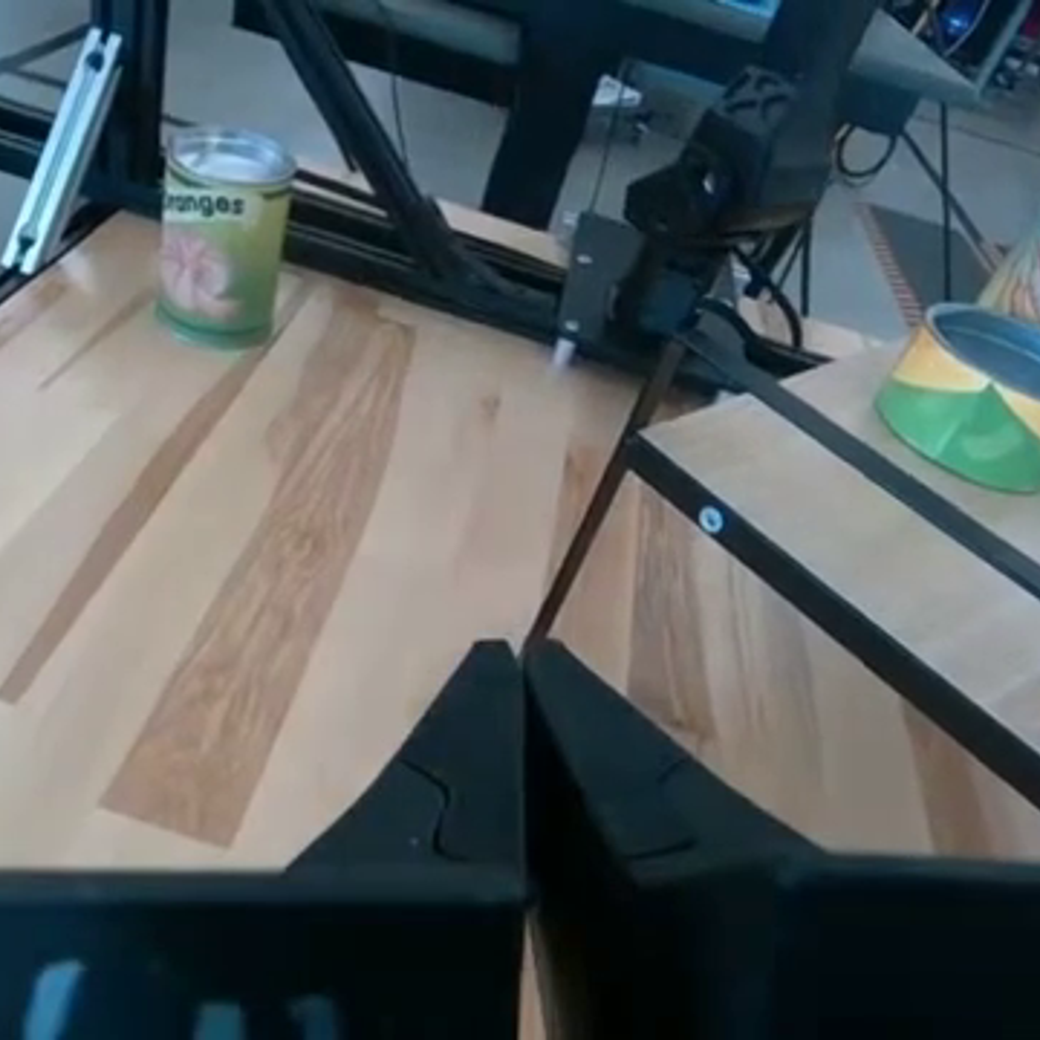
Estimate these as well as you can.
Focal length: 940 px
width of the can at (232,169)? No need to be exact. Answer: 6 cm
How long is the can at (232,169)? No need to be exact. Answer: 11 cm
